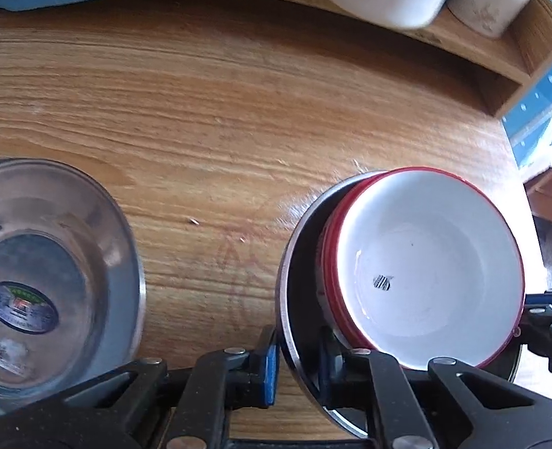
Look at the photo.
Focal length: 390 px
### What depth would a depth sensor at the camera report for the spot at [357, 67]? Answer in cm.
Approximately 33.4 cm.

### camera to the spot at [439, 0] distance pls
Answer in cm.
Approximately 23.9 cm.

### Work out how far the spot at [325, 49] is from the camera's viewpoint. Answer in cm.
Approximately 33.7 cm.

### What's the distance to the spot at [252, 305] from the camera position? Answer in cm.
Approximately 21.3 cm.

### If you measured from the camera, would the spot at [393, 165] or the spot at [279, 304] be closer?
The spot at [279, 304].

